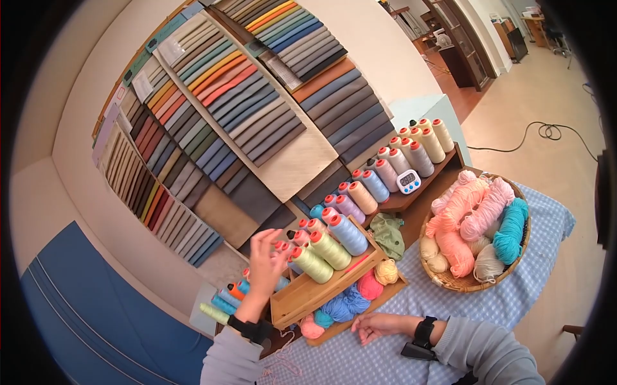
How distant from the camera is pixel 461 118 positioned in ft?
4.964

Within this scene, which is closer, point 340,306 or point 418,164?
point 340,306

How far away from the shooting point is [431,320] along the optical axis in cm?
27.6

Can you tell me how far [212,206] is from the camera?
0.570 metres

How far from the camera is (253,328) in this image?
31.5 cm

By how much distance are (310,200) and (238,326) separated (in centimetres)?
44.7

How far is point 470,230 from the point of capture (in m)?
0.298

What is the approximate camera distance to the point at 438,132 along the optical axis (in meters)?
0.470

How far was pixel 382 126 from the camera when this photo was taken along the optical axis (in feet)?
1.918

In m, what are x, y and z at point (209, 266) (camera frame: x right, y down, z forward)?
(-0.376, 0.254, 0.641)

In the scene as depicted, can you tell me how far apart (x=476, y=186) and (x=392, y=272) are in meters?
0.285

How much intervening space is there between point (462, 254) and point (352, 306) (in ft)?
0.952

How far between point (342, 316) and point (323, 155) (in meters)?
0.448

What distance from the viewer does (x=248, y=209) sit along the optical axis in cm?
58.6

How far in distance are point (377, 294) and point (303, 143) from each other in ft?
1.483

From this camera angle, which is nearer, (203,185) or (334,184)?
(203,185)

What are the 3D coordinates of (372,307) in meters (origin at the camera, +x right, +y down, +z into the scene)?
(0.163, 0.281, 0.435)

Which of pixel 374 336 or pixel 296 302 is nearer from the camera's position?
pixel 374 336

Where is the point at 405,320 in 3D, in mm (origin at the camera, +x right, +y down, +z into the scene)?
(196, 248, 314)

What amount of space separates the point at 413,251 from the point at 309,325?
13.62 inches

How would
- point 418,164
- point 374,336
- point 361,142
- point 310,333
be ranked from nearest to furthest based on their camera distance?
point 374,336 → point 310,333 → point 418,164 → point 361,142

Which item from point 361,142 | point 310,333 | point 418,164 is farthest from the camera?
point 361,142

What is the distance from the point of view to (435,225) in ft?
1.278
